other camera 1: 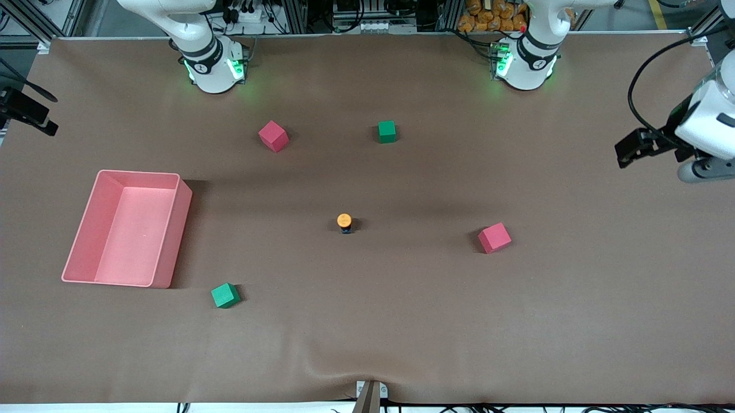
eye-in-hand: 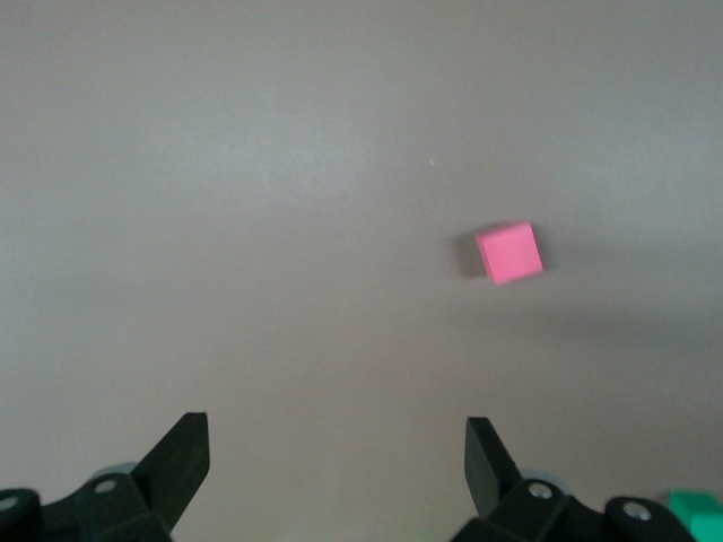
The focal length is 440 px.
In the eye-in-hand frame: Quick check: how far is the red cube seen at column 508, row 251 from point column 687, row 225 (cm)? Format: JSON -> {"estimate_cm": 24.2}
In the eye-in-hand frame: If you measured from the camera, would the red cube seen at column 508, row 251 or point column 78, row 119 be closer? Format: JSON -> {"estimate": "red cube seen at column 508, row 251"}
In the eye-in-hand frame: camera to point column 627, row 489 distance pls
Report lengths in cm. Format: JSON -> {"estimate_cm": 62.7}
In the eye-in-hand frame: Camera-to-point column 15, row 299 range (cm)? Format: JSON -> {"estimate_cm": 69.3}
